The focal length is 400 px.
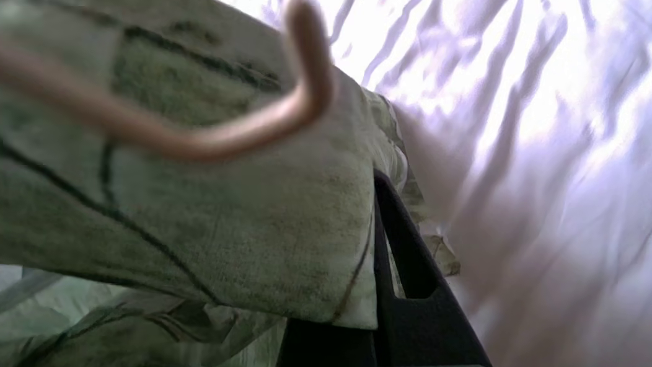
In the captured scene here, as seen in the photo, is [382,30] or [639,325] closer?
[639,325]

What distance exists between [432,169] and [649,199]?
149 mm

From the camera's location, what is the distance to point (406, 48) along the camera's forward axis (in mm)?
357

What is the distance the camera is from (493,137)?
320 millimetres

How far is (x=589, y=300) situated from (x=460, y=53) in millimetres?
217

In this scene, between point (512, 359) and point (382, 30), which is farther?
point (382, 30)

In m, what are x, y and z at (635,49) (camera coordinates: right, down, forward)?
(0.225, -0.098, 0.291)

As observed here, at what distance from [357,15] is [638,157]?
0.259 metres

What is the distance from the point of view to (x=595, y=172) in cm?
29.0

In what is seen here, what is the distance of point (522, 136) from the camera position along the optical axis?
12.26 inches

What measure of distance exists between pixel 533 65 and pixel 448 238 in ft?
0.504

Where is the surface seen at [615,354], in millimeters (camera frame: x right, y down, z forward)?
(201, 119, 273)

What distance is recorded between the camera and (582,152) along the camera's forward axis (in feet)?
0.969

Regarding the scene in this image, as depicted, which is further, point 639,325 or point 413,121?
point 413,121

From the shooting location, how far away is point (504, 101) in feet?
1.053

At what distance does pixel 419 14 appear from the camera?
1.176 ft

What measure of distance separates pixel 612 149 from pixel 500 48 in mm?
115

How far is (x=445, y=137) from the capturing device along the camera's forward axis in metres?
0.333

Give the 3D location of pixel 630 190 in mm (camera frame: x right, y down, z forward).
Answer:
(214, 5, 279)

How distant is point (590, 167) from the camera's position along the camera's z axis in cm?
29.2

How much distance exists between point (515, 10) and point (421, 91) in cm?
9.9
